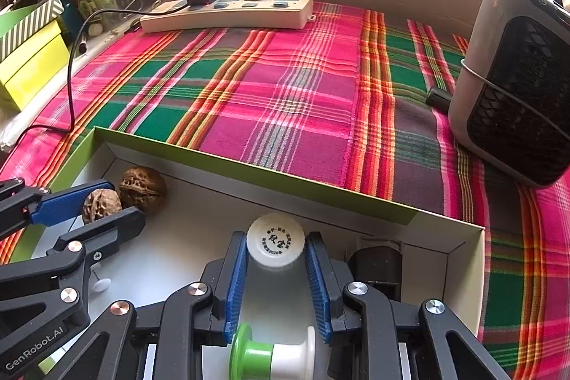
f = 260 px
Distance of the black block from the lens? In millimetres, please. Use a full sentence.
From where the picture was taken, the black block is about 99 mm away.
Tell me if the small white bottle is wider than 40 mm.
nope
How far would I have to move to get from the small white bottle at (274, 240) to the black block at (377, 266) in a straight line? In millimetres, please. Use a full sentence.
Measured point to point, the small white bottle and the black block are 46 mm apart.
